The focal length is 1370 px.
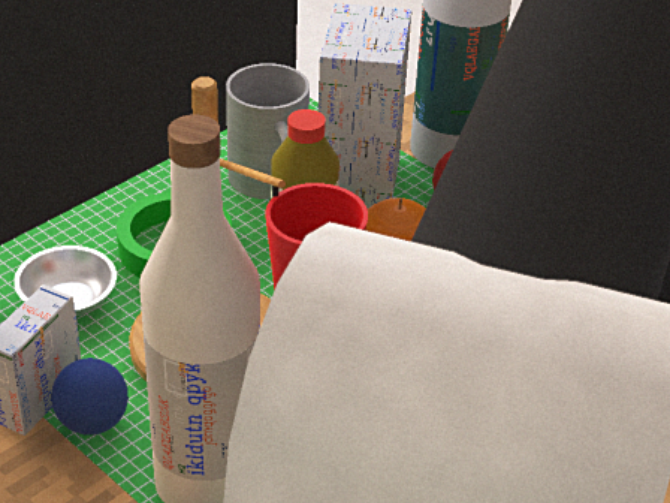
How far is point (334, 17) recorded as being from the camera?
118.4 cm

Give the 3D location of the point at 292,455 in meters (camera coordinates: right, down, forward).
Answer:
(-0.012, 0.058, 0.384)

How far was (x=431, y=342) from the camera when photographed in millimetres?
384

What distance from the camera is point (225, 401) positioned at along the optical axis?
88.2 centimetres

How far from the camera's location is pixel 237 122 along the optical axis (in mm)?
1201

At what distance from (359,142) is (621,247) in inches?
29.62

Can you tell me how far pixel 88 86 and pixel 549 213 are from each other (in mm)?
1192

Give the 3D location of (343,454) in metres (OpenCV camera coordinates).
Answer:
(0.002, 0.056, 0.380)

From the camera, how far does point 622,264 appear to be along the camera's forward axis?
436 millimetres

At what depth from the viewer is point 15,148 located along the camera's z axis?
1.522 m

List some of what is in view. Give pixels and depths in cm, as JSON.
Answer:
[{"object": "box", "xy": [365, 95], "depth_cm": 115.0}, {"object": "mug", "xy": [260, 123], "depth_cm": 119.0}]

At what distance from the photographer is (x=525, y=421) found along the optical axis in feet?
1.216

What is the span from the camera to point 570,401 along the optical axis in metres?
0.372
